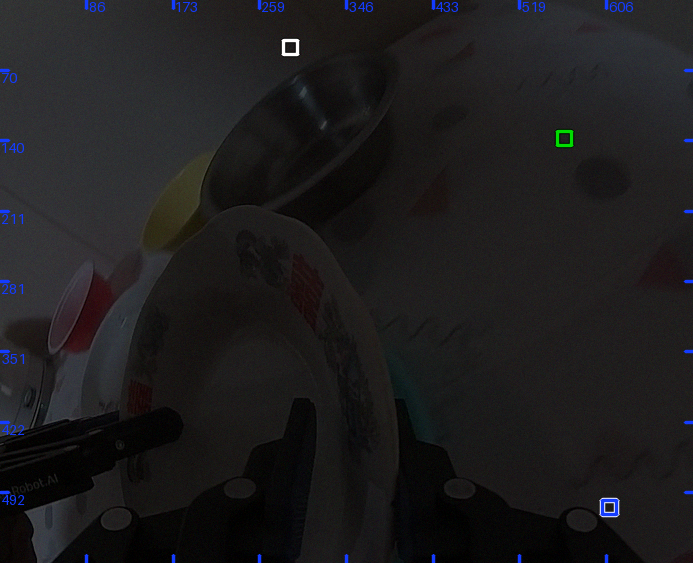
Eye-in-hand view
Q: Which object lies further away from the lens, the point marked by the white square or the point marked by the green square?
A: point marked by the white square
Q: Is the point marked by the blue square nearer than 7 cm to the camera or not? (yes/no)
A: No
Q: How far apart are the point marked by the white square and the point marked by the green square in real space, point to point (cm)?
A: 32.5
